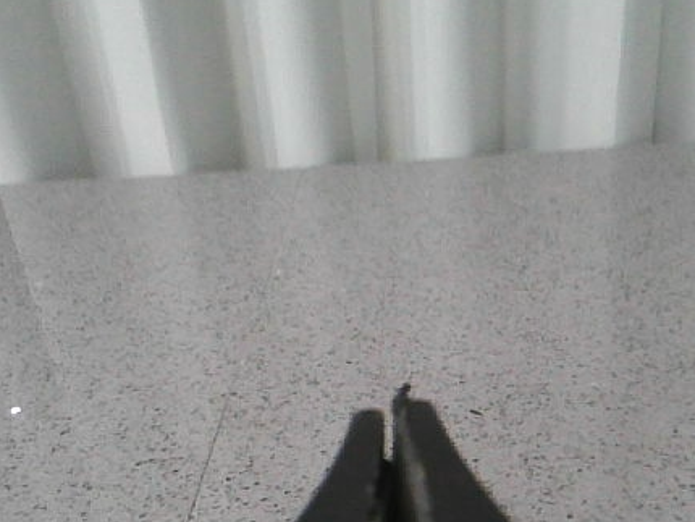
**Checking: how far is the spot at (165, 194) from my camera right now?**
67.2 cm

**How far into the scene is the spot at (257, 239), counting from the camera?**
57.7 cm

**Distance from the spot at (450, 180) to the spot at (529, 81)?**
12.1 cm

